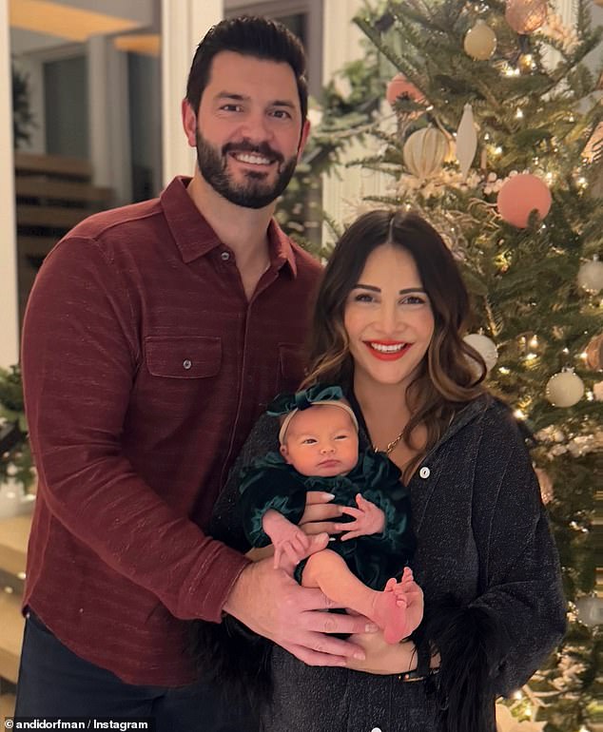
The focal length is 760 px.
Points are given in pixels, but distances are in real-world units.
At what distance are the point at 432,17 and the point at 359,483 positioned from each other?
128cm

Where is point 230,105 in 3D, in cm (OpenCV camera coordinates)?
(-14, -53, 156)

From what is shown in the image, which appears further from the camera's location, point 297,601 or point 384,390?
point 384,390

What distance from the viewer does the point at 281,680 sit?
1.34 meters

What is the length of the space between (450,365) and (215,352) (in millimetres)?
463

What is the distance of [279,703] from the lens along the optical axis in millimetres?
1349

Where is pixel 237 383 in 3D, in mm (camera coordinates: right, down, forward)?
(-130, 36, 1541)

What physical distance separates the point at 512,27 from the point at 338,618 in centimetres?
142

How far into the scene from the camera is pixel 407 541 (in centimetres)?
118

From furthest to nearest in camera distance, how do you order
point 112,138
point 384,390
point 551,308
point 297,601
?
point 112,138 → point 551,308 → point 384,390 → point 297,601

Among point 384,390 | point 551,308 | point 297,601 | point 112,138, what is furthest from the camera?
point 112,138

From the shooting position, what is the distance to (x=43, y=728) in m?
1.58

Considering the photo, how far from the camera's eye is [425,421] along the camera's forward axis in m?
1.34

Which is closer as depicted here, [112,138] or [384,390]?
[384,390]

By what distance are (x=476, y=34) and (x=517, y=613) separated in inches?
50.6

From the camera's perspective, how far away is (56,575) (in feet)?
5.07

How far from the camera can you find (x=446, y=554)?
1.26 m

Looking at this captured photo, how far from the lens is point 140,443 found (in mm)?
1497

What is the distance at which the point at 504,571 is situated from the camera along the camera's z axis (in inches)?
49.3

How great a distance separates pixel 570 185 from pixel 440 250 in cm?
62

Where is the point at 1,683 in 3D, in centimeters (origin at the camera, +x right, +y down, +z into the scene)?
(-111, 117, 282)

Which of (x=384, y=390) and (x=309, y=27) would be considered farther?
(x=309, y=27)

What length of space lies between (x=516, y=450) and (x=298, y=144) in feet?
2.64
